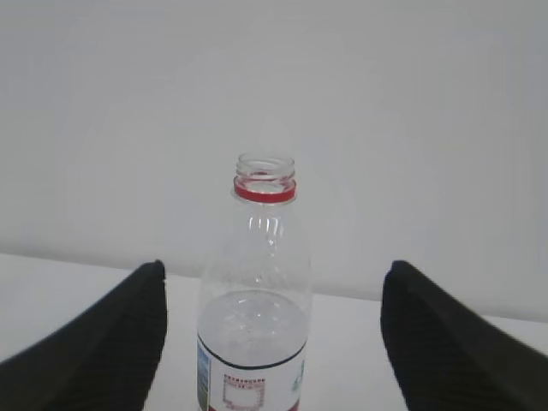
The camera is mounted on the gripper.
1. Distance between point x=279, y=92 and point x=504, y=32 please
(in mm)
Best guess: 210 mm.
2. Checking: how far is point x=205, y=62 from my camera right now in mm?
Close to 415 mm.
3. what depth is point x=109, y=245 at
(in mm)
About 510 mm from the camera.
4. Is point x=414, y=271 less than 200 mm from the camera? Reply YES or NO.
YES.
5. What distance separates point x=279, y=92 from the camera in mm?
It's 420 mm away.
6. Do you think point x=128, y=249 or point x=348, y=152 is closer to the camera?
It looks like point x=348, y=152 is nearer.
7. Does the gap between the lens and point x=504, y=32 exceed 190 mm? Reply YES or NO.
YES.
